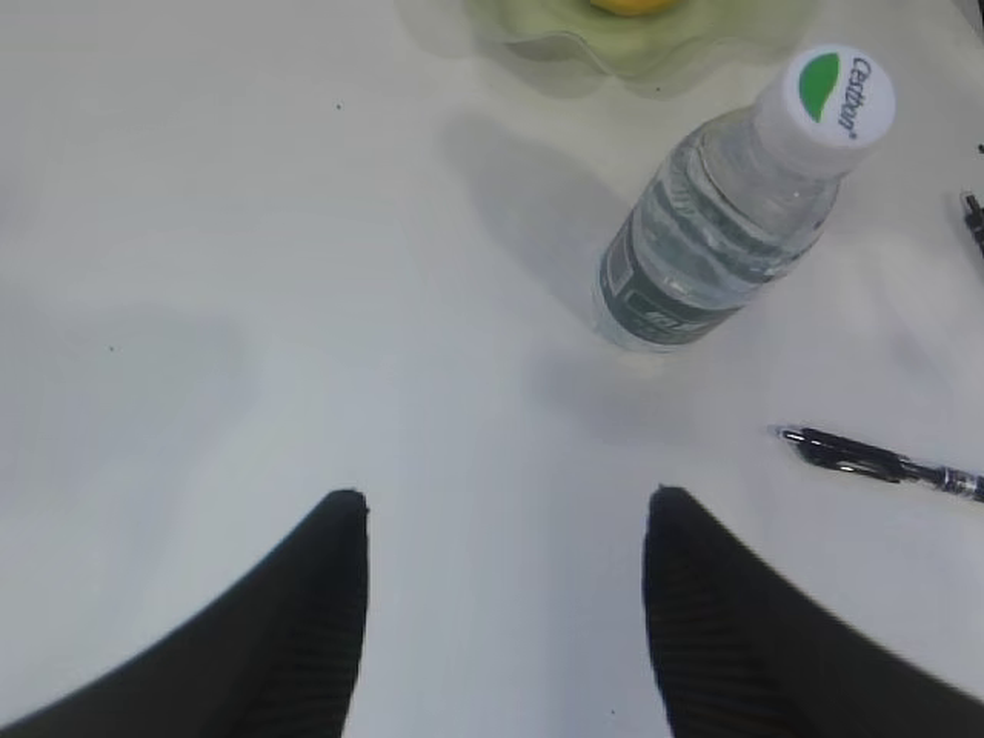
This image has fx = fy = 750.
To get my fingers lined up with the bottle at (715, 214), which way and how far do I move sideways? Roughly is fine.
7cm right

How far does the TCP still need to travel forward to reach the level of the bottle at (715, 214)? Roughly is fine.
~14cm

